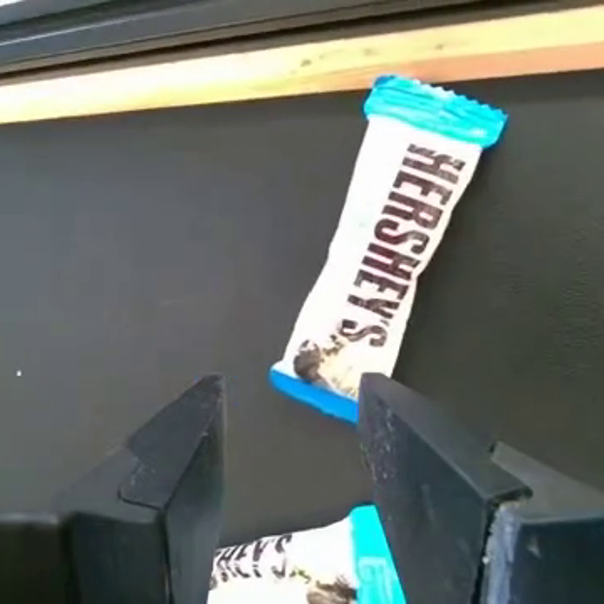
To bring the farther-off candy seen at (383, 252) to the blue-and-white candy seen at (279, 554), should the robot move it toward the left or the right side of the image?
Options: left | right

left

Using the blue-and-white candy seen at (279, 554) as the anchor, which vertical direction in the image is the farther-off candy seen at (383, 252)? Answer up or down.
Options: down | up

up

